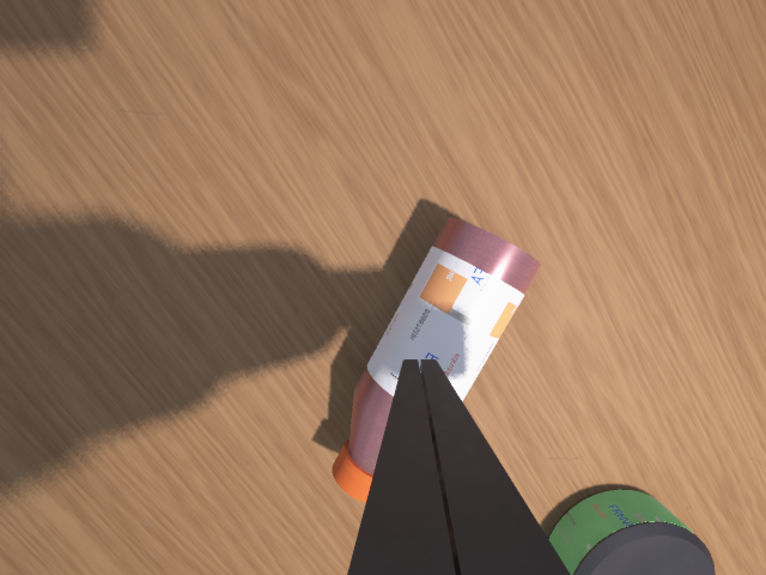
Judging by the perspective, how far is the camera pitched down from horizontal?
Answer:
79 degrees.
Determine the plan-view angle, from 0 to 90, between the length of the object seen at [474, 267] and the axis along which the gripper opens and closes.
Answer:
62 degrees.
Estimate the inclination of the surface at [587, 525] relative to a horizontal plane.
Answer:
90 degrees.
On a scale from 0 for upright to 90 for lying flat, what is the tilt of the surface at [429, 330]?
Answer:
58 degrees.
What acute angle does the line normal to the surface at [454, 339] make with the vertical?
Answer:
5 degrees.
